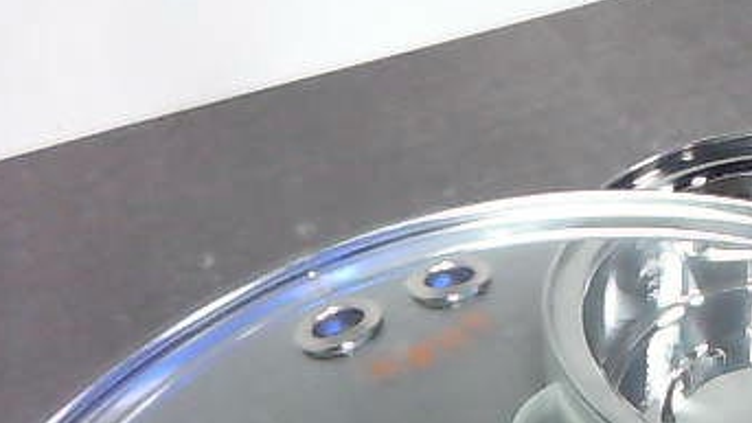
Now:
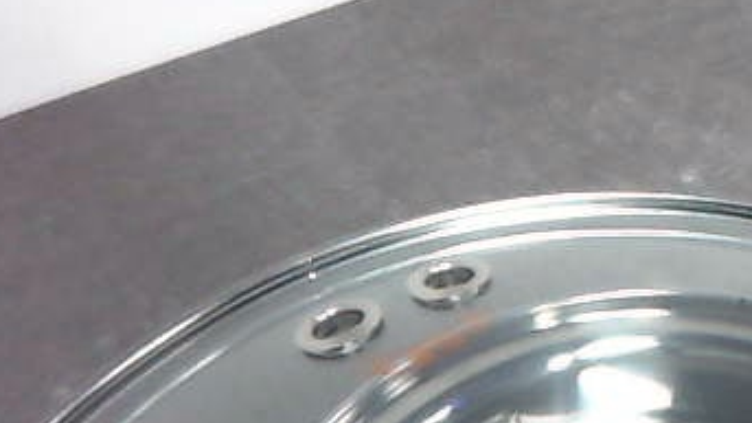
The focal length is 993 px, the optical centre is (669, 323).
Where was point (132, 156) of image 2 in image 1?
[462, 88]
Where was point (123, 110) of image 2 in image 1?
[455, 60]
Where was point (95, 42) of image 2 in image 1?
[442, 12]
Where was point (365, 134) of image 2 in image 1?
[618, 82]
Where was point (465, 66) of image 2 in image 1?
[691, 43]
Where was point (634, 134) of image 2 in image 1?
out of view
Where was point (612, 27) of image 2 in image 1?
out of view
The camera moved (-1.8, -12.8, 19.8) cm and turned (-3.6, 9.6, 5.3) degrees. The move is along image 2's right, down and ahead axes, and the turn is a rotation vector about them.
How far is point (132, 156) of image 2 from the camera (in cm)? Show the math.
In image 1: (462, 88)
Lens distortion: small
With the camera's turn undone = (462, 88) rotated by (3.6, -9.6, -5.3) degrees = (249, 36)
Parallax in y = 36 - 156 = -120 px
Pixels from centre = 36 - 323 = -287 px
Depth = (focal length × move down - pixels from centre × move ahead) / parallax = (993 × (-12.8) - (-287) × 19.8) / (-120) = (-12710.4 - (-5682.6)) / (-120) = -7027.8 / (-120) = 58.6 cm
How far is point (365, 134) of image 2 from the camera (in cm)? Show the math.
In image 1: (618, 82)
Lens distortion: small
With the camera's turn undone = (618, 82) rotated by (3.6, -9.6, -5.3) degrees = (420, 22)
Parallax in y = 22 - 134 = -112 px
Pixels from centre = 22 - 323 = -301 px
Depth = (focal length × move down - pixels from centre × move ahead) / parallax = (993 × (-12.8) - (-301) × 19.8) / (-112) = (-12710.4 - (-5959.8)) / (-112) = -6750.6 / (-112) = 60.3 cm
